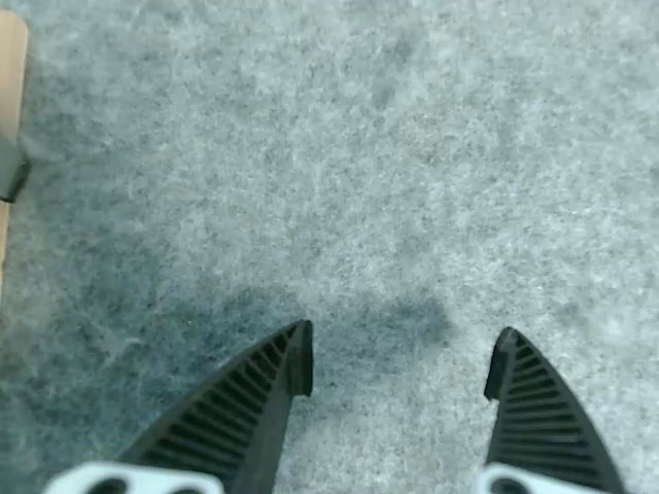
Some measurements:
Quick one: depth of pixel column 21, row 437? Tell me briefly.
Maybe 13.3 centimeters.
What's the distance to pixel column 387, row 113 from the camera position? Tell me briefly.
Roughly 15.8 centimeters from the viewpoint.
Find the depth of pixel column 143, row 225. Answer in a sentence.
Pixel column 143, row 225 sits about 14.8 centimeters away.
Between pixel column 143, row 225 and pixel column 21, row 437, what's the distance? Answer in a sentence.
I'd say 7.0 centimeters.
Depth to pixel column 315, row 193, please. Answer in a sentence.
It's 15.1 centimeters away.
